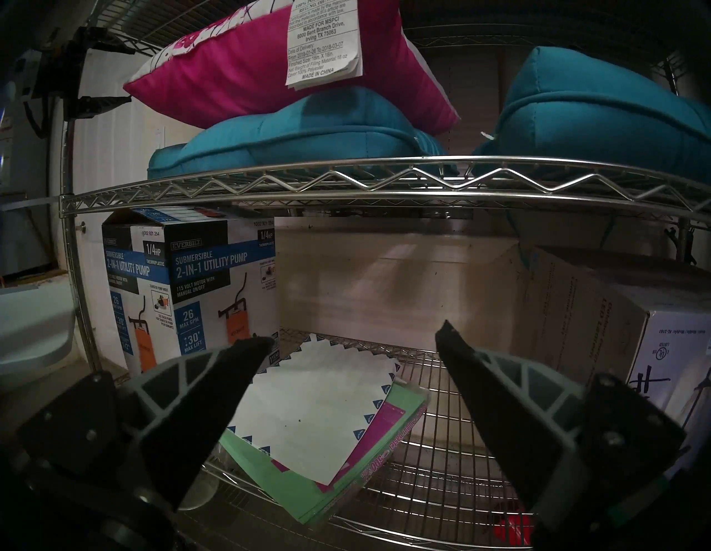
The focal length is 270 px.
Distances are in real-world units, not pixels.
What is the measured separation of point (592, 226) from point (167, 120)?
52.86 inches

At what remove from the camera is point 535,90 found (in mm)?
152

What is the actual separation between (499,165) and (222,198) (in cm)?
22.4

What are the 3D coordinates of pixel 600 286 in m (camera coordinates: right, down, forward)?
(0.268, 0.019, 0.251)

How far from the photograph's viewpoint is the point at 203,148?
324mm

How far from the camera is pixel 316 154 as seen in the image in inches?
9.08

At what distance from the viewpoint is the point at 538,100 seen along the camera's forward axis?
0.499ft

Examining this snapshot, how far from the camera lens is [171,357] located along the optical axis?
383mm

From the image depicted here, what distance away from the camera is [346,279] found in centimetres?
77.4

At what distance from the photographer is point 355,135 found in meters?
0.216

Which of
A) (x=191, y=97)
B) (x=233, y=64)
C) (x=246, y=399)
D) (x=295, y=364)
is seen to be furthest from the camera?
(x=295, y=364)

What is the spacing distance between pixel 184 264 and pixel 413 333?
0.589 metres

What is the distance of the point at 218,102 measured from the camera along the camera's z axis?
32.8 cm

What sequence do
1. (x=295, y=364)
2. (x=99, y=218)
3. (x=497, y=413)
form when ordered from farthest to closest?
(x=99, y=218) > (x=295, y=364) > (x=497, y=413)

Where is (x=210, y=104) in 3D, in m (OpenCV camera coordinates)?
(-0.191, -0.224, 0.333)

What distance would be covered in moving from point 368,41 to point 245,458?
487mm

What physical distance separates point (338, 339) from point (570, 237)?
0.633 m

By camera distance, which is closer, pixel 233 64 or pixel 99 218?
pixel 233 64

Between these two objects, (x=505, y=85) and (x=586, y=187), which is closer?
(x=586, y=187)

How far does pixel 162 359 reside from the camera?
394 mm

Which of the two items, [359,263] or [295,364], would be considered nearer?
[295,364]

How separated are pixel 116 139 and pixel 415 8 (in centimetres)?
138.5

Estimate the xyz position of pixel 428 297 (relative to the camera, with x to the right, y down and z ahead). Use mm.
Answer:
(204, 75, 710)
